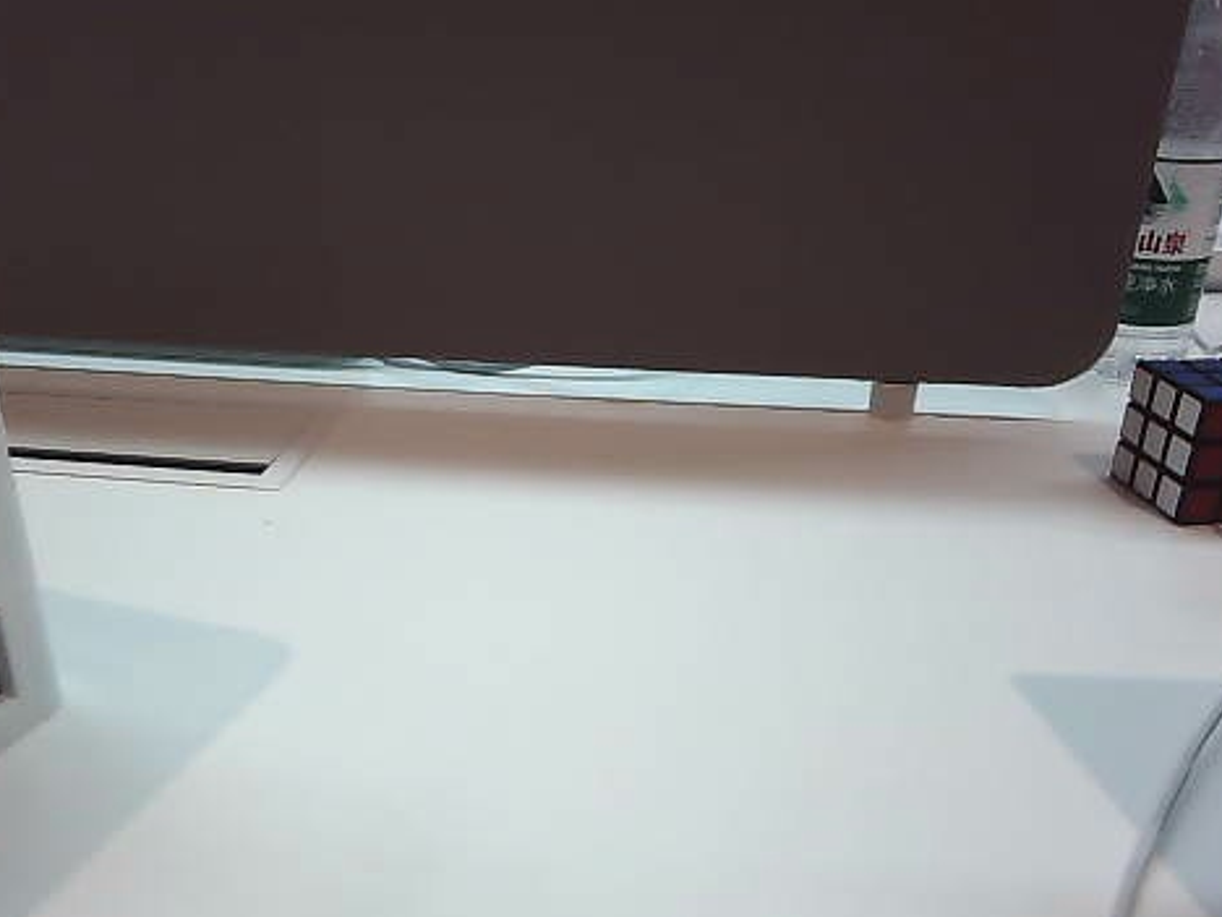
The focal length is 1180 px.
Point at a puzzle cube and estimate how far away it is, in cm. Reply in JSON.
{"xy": [1205, 437], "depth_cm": 51.4}
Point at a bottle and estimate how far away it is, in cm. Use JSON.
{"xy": [1186, 176], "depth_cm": 68.5}
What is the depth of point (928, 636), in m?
0.457
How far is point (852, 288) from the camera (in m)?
0.616
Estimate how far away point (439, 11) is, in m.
0.585
